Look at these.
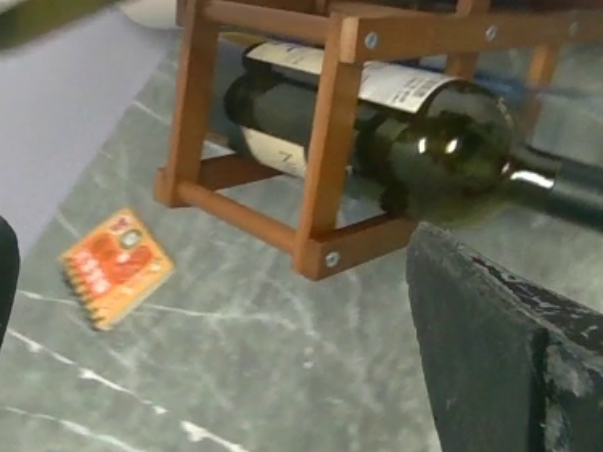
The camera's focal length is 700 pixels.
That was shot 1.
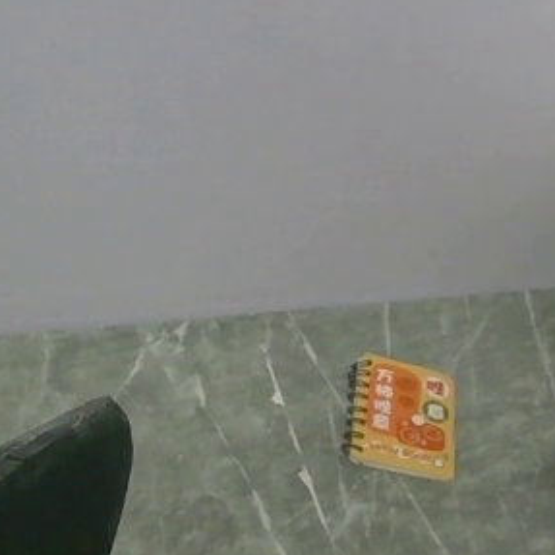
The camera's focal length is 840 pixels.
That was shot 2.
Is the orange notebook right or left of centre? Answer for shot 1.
left
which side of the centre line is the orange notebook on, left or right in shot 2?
right
